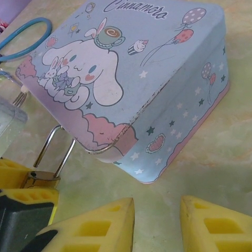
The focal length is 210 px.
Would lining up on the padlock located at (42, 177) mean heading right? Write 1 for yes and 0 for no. 0
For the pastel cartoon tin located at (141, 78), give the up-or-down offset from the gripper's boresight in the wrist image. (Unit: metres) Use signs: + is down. -0.045
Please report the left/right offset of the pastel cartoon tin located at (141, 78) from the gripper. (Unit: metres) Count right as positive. -0.009
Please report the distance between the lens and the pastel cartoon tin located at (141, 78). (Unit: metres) 0.131
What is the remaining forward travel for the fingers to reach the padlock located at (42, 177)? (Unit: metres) 0.084
